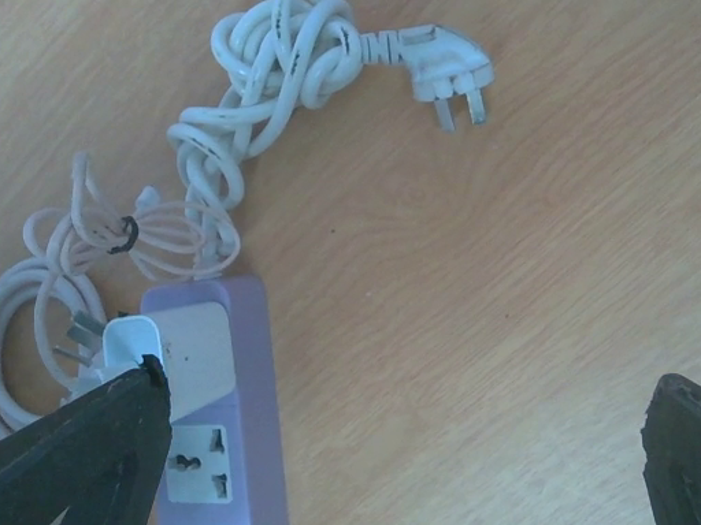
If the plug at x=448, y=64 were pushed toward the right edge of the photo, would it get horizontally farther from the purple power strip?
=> yes
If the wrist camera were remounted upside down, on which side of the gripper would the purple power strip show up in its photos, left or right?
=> right
